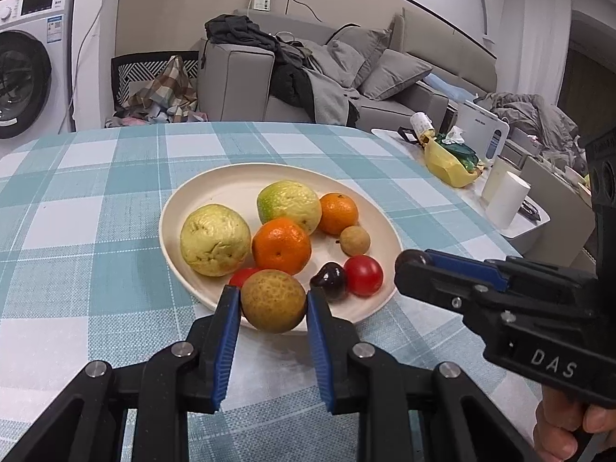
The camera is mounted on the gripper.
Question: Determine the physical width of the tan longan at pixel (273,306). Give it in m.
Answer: 0.027 m

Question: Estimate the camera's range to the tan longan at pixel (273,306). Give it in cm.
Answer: 10.8 cm

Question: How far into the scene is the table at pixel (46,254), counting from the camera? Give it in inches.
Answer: 7.2 in

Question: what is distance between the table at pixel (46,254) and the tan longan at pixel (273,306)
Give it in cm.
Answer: 20.0 cm

